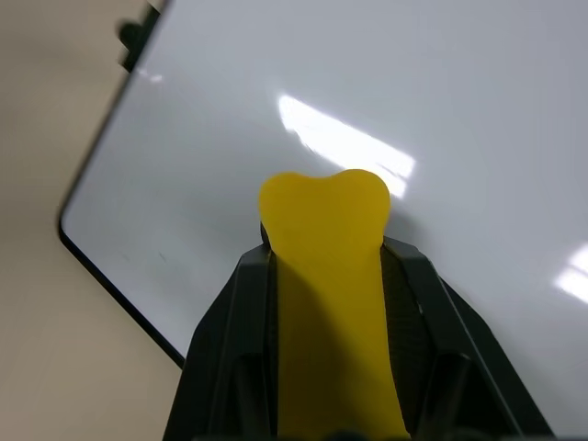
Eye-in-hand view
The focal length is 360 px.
**Question:** How far is the eraser seen at (x=322, y=239) from me, looking through this camera? In cm, please. Answer in JSON.
**Answer:** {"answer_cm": 9.0}

**Question:** What's the distance to the point at (x=329, y=177) from the camera position? In cm, please. Answer in JSON.
**Answer:** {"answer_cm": 9.5}

**Question:** Find the depth of the point at (x=322, y=321). In cm, please. Answer in JSON.
**Answer:** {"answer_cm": 8.4}

**Question:** How far from the camera would you say the point at (x=246, y=279) is? In cm, please. Answer in JSON.
**Answer:** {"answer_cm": 7.6}

